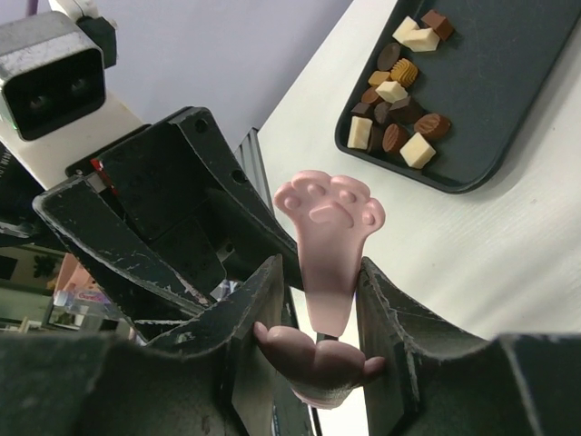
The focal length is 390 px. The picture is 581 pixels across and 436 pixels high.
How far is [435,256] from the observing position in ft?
1.10

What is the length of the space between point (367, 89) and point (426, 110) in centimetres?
10.2

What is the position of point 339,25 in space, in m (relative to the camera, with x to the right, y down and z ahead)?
(0.080, -0.305, 0.616)

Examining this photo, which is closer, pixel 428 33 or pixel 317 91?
pixel 428 33

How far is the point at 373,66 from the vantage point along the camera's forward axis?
0.47m

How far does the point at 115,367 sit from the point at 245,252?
0.19m

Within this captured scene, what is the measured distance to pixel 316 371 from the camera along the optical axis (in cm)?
9.2

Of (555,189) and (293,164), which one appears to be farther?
(293,164)

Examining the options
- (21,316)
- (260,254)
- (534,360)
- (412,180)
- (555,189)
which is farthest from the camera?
(21,316)

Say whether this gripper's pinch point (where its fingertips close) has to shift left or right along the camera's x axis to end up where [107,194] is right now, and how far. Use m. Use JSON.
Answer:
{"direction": "left", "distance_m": 0.099}

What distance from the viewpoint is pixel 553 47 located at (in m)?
0.30

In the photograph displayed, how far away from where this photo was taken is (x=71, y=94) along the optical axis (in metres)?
0.18

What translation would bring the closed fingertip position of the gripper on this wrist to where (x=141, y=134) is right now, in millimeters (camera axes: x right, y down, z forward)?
(-85, -58, 52)

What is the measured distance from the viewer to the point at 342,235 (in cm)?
11.7

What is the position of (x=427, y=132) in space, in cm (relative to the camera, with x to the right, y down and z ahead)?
(13.2, -8.3, 36.8)

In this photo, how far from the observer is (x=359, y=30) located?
563 millimetres

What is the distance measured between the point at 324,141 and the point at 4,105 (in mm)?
419

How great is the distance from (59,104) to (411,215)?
29.4cm

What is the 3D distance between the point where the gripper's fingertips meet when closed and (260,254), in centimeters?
7.5

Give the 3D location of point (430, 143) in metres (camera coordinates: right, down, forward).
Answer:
(0.139, -0.074, 0.378)

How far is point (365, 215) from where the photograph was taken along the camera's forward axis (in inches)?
4.34

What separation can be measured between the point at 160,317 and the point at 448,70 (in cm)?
36.2

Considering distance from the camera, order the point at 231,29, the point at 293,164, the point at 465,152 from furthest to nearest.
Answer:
1. the point at 231,29
2. the point at 293,164
3. the point at 465,152

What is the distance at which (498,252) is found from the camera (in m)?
0.29

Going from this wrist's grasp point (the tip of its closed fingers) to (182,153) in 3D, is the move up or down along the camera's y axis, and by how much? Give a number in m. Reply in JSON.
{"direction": "up", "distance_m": 0.051}

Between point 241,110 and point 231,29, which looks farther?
point 241,110

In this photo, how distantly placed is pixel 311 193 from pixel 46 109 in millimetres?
136
